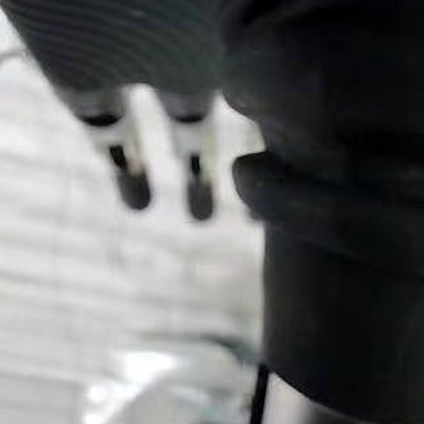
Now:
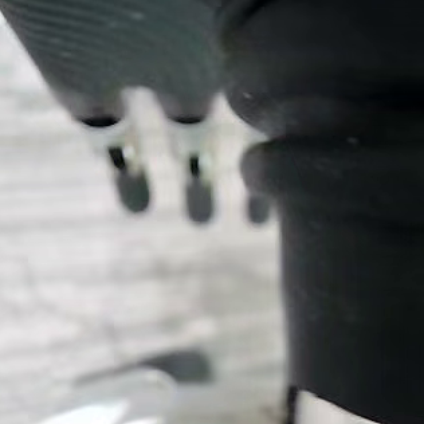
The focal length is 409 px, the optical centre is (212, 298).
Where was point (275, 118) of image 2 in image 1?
on the gripper
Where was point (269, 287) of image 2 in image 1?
hidden
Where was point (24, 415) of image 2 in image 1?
[91, 347]
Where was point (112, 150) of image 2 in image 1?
on the gripper
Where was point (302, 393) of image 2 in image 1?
on the gripper
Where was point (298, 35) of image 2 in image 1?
on the gripper
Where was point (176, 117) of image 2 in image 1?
on the gripper
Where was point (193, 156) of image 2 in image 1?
on the gripper
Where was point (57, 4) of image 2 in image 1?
on the gripper
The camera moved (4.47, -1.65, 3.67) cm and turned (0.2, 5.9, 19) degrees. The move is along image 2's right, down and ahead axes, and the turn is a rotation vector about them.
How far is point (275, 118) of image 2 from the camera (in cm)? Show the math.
Same point in image 1: it moves with the camera, so can't triangulate
Depth: about 7.3 cm
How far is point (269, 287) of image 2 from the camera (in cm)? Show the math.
Same point in image 1: hidden, so can't triangulate
Depth: about 62.7 cm
